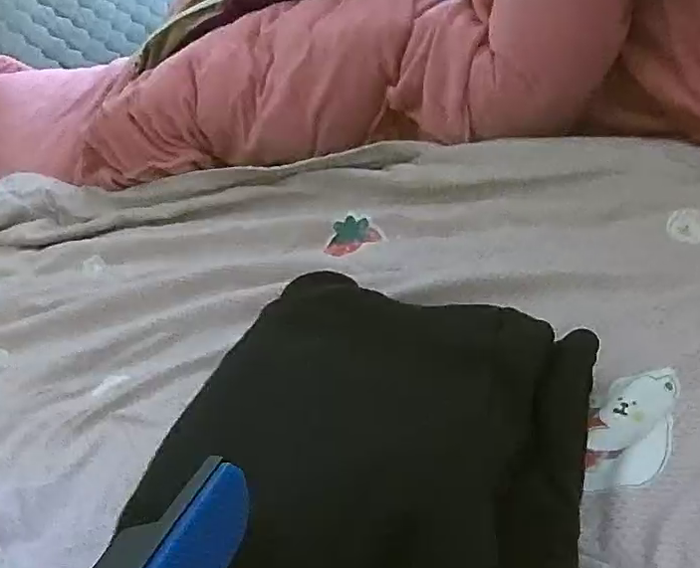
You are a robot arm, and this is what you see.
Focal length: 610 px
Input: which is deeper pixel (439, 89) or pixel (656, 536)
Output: pixel (439, 89)
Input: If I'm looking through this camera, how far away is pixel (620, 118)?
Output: 556mm
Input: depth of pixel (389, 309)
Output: 363mm
